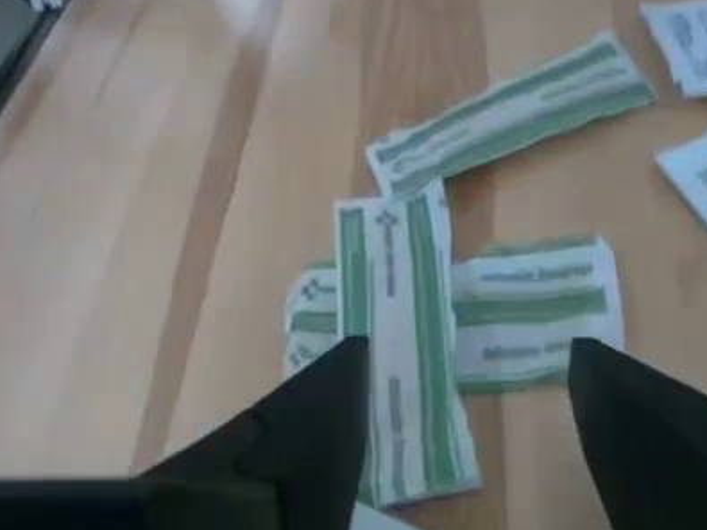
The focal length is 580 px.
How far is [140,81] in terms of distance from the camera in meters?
0.267

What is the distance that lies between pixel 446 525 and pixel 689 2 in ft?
0.575

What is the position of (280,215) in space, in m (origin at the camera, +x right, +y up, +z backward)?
(-0.023, 0.016, -0.191)

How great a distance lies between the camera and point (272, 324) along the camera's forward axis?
169 millimetres

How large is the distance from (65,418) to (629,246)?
0.165m

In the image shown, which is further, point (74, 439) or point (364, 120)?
point (364, 120)

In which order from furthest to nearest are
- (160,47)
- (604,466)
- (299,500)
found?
(160,47)
(604,466)
(299,500)

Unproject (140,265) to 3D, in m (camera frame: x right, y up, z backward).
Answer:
(-0.070, 0.000, -0.202)

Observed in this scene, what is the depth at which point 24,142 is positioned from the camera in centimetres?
27.3

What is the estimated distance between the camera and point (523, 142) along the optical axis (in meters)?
0.168

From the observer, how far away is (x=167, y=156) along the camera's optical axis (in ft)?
0.755

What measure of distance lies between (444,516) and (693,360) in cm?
6.5

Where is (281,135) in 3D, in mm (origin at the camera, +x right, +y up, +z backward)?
(-25, 47, -213)

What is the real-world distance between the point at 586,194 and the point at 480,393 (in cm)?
6.3

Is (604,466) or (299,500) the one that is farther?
(604,466)

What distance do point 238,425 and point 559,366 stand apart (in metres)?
0.086

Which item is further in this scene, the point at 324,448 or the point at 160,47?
the point at 160,47

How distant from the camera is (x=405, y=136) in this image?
189mm

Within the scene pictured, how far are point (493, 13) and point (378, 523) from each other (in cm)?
17.6

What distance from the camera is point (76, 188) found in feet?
0.785

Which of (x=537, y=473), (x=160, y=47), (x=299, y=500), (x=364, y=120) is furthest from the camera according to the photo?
(x=160, y=47)

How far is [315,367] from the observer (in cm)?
9.2

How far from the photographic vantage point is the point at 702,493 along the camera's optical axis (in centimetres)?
6.2
